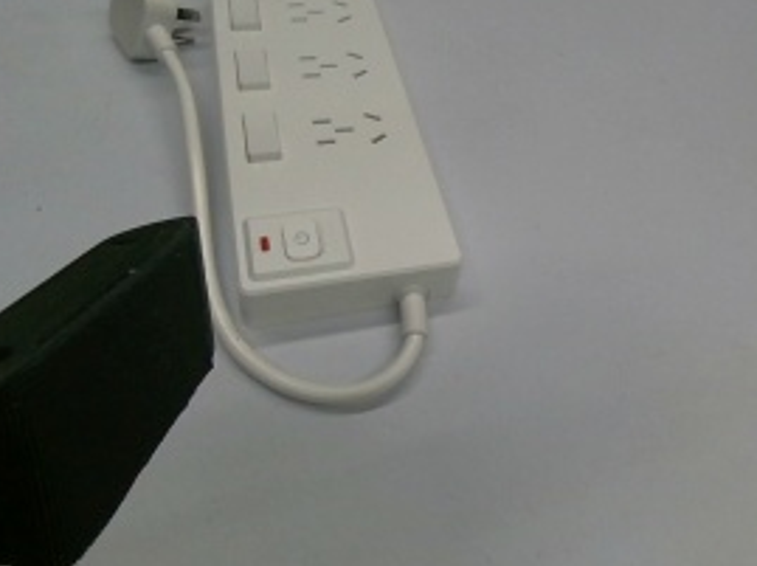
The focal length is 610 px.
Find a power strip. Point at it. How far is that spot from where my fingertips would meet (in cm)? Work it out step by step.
Where the fingertips would meet: at (516, 269), depth ≈ 11.2 cm
Power strip: at (339, 235), depth ≈ 23.5 cm
Ahead = object depth − fingertip depth = 23.5 − 11.2 = 12.3 cm
Right of the fingertips ≈ -5.7 cm
Down from the fingertips ≈ -0.6 cm
Distance = √(ahead² + right² + down²) = √(12.3² + (-5.7)² + (-0.6)²) = 13.6 cm
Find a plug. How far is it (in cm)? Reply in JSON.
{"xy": [144, 7], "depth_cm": 28.5}
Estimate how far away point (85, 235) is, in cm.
24.4
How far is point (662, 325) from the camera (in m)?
0.263
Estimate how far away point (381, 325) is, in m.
0.242
